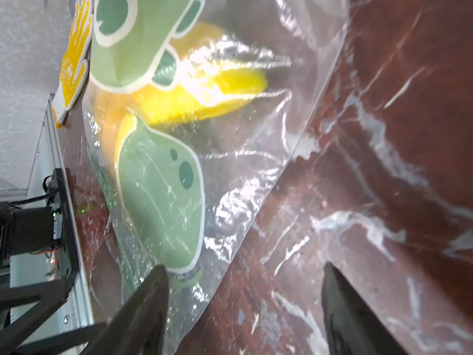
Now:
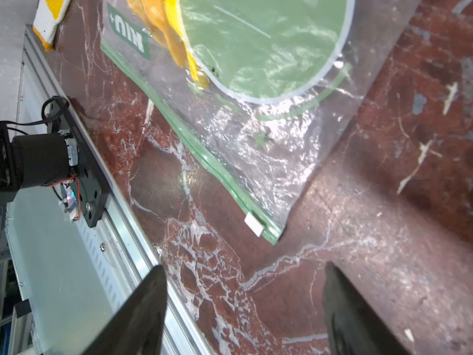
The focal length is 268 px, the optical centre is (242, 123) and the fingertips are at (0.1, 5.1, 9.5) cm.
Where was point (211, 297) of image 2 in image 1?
out of view
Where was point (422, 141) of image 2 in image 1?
[240, 347]
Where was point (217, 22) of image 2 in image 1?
[138, 196]
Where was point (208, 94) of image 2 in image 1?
[135, 239]
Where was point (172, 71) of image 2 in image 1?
[118, 209]
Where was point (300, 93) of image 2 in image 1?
[180, 271]
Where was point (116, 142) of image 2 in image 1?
[88, 231]
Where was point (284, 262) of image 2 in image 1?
out of view
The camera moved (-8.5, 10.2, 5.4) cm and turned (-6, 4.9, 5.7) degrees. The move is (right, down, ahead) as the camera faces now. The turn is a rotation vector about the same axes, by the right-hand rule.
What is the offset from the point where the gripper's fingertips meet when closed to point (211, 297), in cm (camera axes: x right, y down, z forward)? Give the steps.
In image 1: out of view, so can't triangulate
Estimated depth ≈ 21.6 cm
Right of the camera ≈ -2.5 cm
Down from the camera ≈ 13.1 cm
From the fingertips = (right, down, depth) - fingertips = (-2.5, 13.1, 21.6) - (0.1, 5.1, 9.5) = (-2.6, 8.0, 12.1) cm
Between the fingers? no
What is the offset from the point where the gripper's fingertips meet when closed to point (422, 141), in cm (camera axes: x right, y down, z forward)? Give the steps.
In image 1: (240, 347)
Lens distortion: small
Without the rotation = (240, 347) rotated by (6, -4.9, -5.7) degrees = (237, 303)
Parallax in x = 237 - 422 = -185 px
Pixels from centre = 237 - 242 = -5 px
Depth = (focal length × move right - pixels from centre × move ahead) / parallax = (268 × (-8.5) - (-5) × 5.4) / (-185) = (-2278 - (-27)) / (-185) = -2251 / (-185) = 12.2 cm
Right of the camera = (x - centre x) × depth / focal length = (422 - 242) × 12.2 / 268 = 8.2 cm
Down from the camera = (y - centre y) × depth / focal length = (141 - 123) × 12.2 / 268 = 0.8 cm
From the fingertips = (right, down, depth) - fingertips = (8.2, 0.8, 12.2) - (0.1, 5.1, 9.5) = (8.1, -4.3, 2.7) cm
Between the fingers? no
